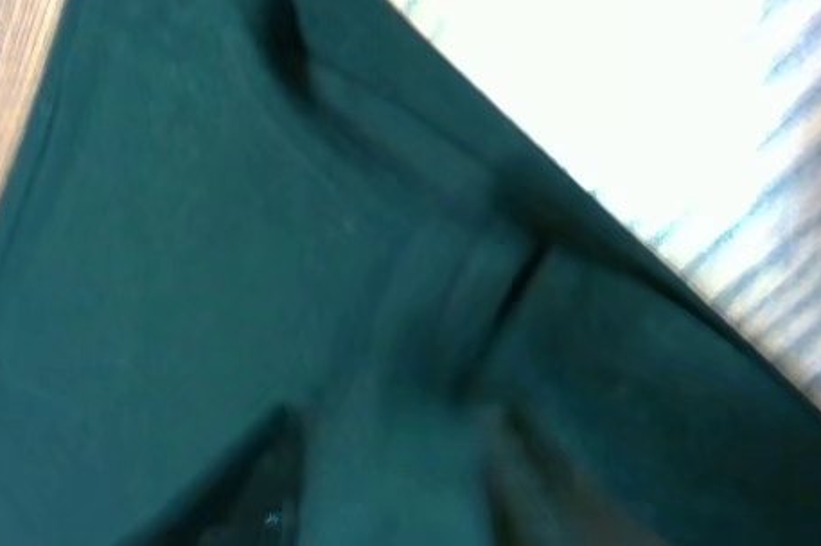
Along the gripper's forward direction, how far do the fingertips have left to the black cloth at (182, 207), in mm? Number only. 125
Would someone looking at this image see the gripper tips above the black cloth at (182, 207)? No.
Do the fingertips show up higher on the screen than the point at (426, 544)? Yes.
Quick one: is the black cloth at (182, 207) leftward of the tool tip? Yes.
